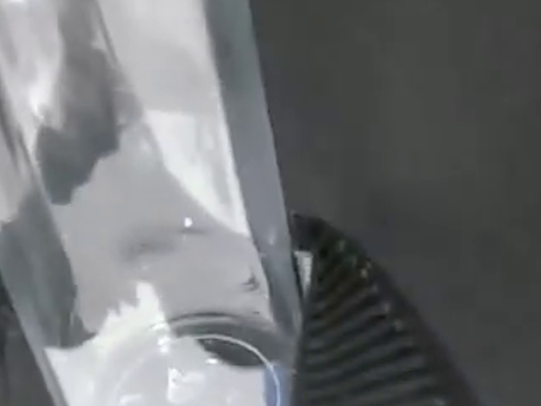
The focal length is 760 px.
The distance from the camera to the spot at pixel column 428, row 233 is 0.161 m.
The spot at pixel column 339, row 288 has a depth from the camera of 0.112 m.
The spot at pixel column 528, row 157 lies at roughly 0.153 m from the camera.
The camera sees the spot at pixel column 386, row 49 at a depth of 0.139 m.
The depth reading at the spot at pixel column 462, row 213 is 0.159 m.
